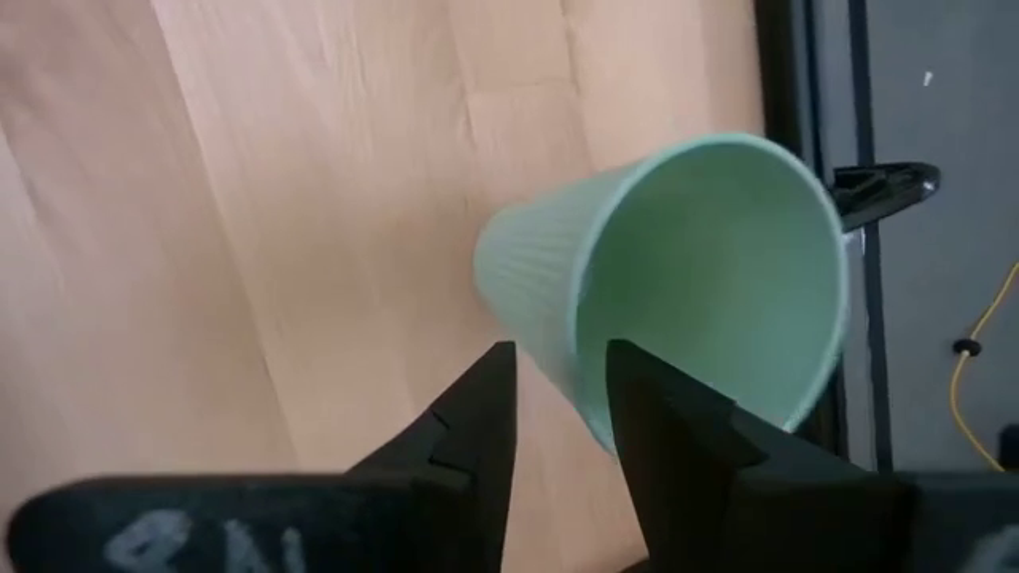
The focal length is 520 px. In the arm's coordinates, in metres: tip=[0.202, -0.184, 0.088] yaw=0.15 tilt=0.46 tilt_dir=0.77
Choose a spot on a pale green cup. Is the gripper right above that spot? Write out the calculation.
Pale green cup: pixel (677, 255)
Spot straight below the gripper: (440, 307)
Gap right in the picture: about 0.067 m
Gap up in the picture: about 0.021 m
Picture right, in the arm's axes = (cos(yaw), sin(yaw)) = (cos(0.15), sin(0.15)) = (0.989, 0.149)
Picture up, in the arm's axes = (-sin(yaw), cos(yaw)) = (-0.149, 0.989)
Move = gap right * picture right + gap up * picture up = 0.067 * (0.989, 0.149) + 0.021 * (-0.149, 0.989) = (0.063, 0.031) m
Goal = tip + move = (0.202, -0.184) + (0.063, 0.031) = (0.265, -0.153) m
Length of the move = sqrt(0.063^2 + 0.031^2) = 0.070 m
Lined up (within 0.02 m)? 0.070 >= 0.02, so no
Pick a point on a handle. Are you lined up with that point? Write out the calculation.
Handle: pixel (876, 190)
Spot straight below the gripper: (440, 307)
Gap right in the picture: about 0.202 m
Gap up in the picture: about 0.049 m
Picture right, in the arm's axes = (cos(yaw), sin(yaw)) = (cos(0.15), sin(0.15)) = (0.989, 0.149)
Picture up, in the arm's axes = (-sin(yaw), cos(yaw)) = (-0.149, 0.989)
Move = gap right * picture right + gap up * picture up = 0.202 * (0.989, 0.149) + 0.049 * (-0.149, 0.989) = (0.192, 0.079) m
Goal = tip + move = (0.202, -0.184) + (0.192, 0.079) = (0.394, -0.105) m
Length of the move = sqrt(0.192^2 + 0.079^2) = 0.208 m
Lined up (within 0.02 m)? 0.208 >= 0.02, so no
